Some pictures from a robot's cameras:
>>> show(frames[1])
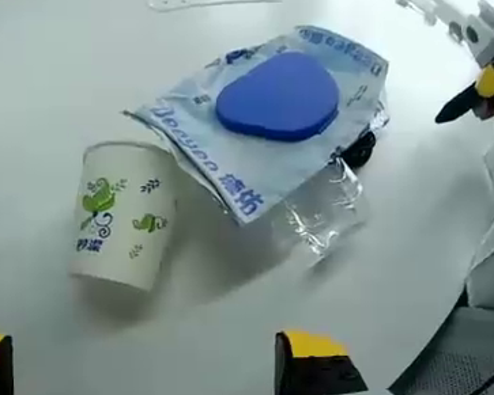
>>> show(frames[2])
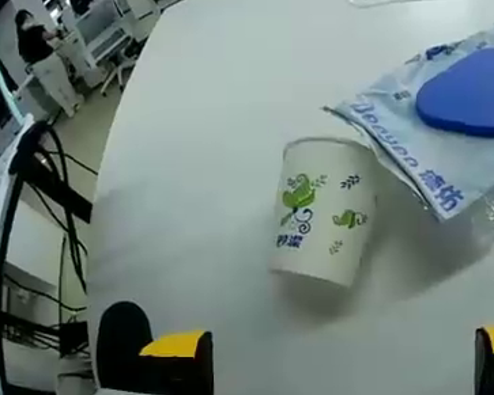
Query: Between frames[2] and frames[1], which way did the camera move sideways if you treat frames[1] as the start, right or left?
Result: Left.
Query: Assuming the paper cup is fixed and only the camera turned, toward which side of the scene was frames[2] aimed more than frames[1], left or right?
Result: Left.
